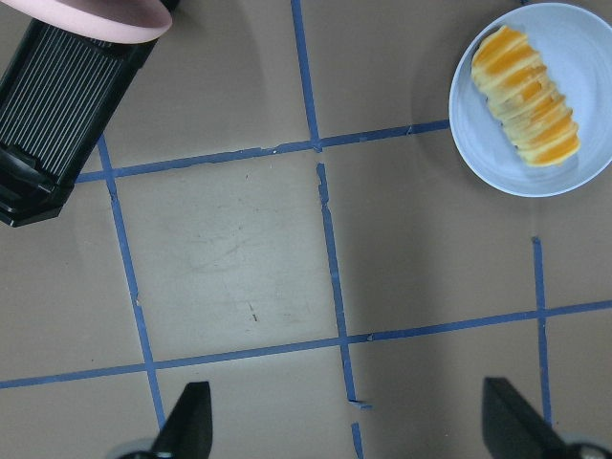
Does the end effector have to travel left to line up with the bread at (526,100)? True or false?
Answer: false
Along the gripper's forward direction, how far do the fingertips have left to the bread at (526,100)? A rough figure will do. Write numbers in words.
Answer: thirty-one centimetres
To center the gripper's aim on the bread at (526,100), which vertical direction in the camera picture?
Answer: up
